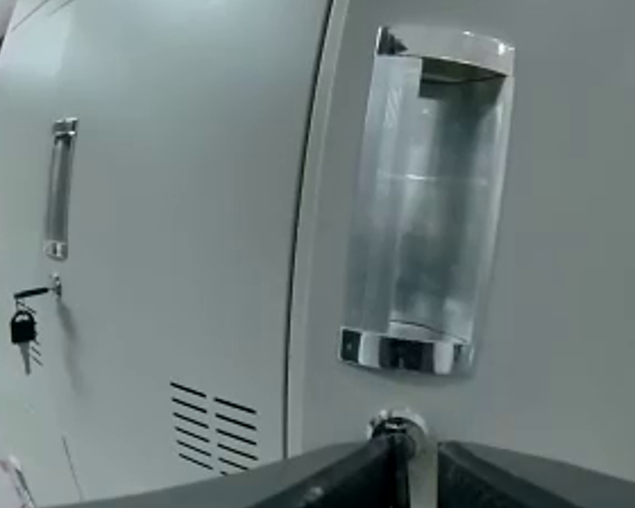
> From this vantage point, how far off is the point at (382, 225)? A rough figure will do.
~15 centimetres
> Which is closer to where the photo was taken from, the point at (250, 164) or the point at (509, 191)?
The point at (509, 191)
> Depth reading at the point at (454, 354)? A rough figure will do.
~14 centimetres
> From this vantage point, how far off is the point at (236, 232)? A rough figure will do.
~19 centimetres
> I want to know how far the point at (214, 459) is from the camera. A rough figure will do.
~22 centimetres
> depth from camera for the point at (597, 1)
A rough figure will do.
~10 centimetres
